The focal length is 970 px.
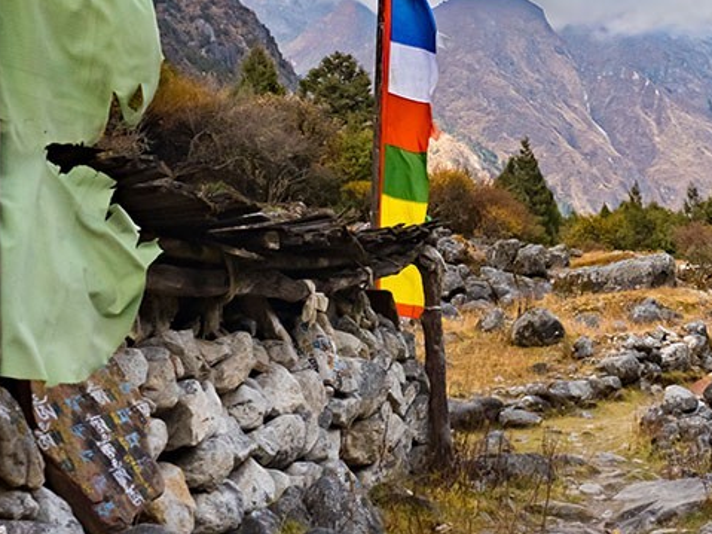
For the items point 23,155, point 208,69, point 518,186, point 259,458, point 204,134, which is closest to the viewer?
point 23,155

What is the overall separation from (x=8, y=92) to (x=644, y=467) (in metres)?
9.49

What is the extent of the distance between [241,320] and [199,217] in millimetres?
2255

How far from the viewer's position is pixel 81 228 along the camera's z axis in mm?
4862

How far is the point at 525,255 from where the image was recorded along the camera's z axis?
32026 mm

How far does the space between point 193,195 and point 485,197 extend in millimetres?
39145

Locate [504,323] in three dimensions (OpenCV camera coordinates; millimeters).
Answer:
(3532, 1340, 22734)

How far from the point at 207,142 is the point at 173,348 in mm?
26309

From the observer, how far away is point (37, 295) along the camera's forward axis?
4597 millimetres

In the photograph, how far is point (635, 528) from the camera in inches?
354

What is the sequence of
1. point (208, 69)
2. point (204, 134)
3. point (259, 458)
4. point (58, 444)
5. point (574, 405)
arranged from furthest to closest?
point (208, 69), point (204, 134), point (574, 405), point (259, 458), point (58, 444)

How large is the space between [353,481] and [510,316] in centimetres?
1600

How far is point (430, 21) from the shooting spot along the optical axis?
1211 centimetres

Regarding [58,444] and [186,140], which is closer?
[58,444]

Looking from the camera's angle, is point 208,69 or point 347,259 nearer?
point 347,259

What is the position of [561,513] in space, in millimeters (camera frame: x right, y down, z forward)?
(2097, 2535, 9701)

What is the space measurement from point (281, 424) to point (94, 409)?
228 centimetres

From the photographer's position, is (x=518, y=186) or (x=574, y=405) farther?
(x=518, y=186)

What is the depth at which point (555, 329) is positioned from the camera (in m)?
20.9

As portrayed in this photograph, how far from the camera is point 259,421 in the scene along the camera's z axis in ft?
25.7

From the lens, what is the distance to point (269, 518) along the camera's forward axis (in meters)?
6.58

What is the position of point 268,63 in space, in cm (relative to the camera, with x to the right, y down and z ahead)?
(-394, -971, 4841)

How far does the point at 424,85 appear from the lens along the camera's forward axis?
39.4 feet
